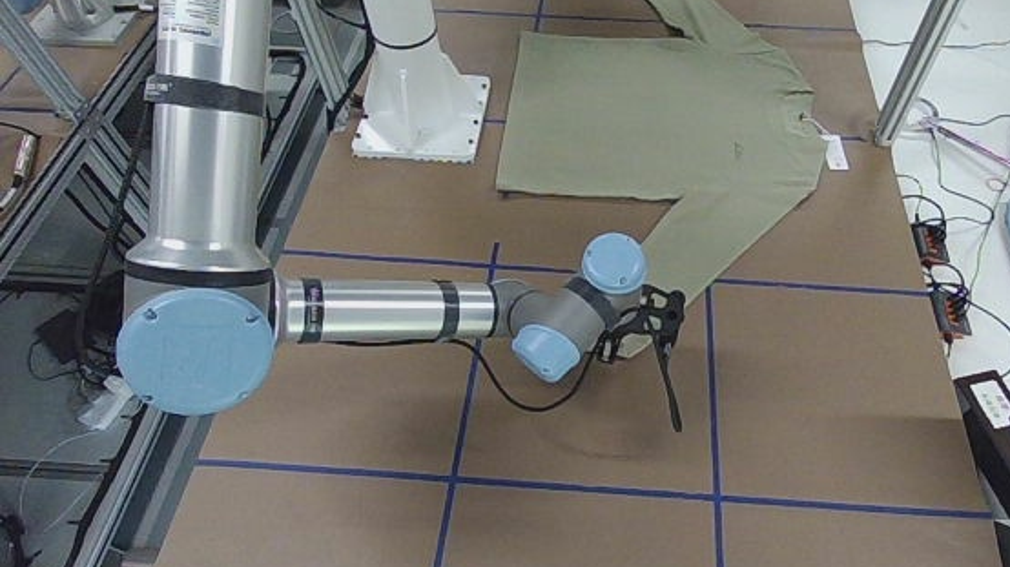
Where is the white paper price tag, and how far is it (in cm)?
(835, 155), 141.9 cm
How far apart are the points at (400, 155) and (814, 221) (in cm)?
85.2
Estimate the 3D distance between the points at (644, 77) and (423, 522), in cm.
108.8
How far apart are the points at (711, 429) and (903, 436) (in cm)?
30.1
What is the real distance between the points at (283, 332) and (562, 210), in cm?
68.9
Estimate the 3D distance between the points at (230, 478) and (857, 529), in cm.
93.7
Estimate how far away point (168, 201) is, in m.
0.564
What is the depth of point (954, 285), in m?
1.304
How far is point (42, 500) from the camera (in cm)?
172.3
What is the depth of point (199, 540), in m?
0.973
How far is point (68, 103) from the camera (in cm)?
149.6
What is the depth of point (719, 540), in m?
0.972
